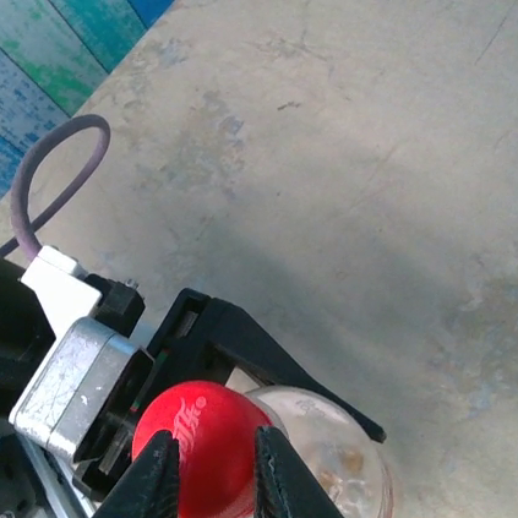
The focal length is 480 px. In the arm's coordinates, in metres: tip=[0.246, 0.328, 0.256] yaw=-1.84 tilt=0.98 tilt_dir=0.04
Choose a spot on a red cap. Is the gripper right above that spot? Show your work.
Red cap: at (198, 475)
Spot straight below the gripper: (225, 456)
Offset right in the picture ≈ -0.005 m
Offset up in the picture ≈ -0.004 m
Picture right, in the arm's axes = (cos(yaw), sin(yaw)) = (cos(-1.84), sin(-1.84)) = (-0.266, -0.964)
Picture up, in the arm's axes = (-sin(yaw), cos(yaw)) = (0.964, -0.266)
Move = offset right × picture right + offset up × picture up = -0.005 × (-0.266, -0.964) + (-0.004) × (0.964, -0.266) = (-0.003, 0.006) m
Goal = tip + move = (0.246, 0.328) + (-0.003, 0.006) = (0.243, 0.334) m
Length of the move = √((-0.003)² + 0.006²) = 0.007 m
Lined up (within 0.02 m)? 0.007 < 0.02, so yes
